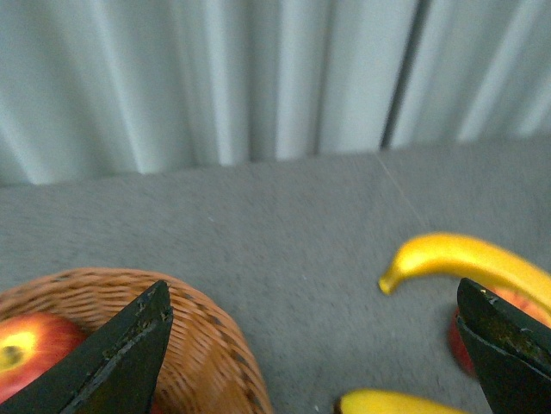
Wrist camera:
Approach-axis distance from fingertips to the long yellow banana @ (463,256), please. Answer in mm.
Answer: About 188 millimetres, forward only.
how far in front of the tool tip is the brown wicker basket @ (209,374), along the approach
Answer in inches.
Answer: 2.8 inches forward.
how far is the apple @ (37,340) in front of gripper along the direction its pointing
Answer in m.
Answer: Estimated 0.063 metres.
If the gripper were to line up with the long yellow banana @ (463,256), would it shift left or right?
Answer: It's right for the long yellow banana @ (463,256).
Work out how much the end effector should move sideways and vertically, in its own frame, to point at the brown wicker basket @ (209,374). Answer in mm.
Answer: Shift 54 millimetres to the left and 145 millimetres down.
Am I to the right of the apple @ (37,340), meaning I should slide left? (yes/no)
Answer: Yes.
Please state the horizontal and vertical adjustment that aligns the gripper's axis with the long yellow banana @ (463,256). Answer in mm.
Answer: Aligning the claw with the long yellow banana @ (463,256) in the gripper's own frame takes 175 millimetres to the right and 134 millimetres down.
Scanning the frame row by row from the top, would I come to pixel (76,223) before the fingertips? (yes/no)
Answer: Yes.
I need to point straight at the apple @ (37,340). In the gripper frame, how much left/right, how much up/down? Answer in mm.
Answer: The alignment correction needed for the apple @ (37,340) in the tool frame is 153 millimetres to the left and 101 millimetres down.
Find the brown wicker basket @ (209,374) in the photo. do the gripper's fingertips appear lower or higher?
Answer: The gripper's fingertips are higher in the photo.
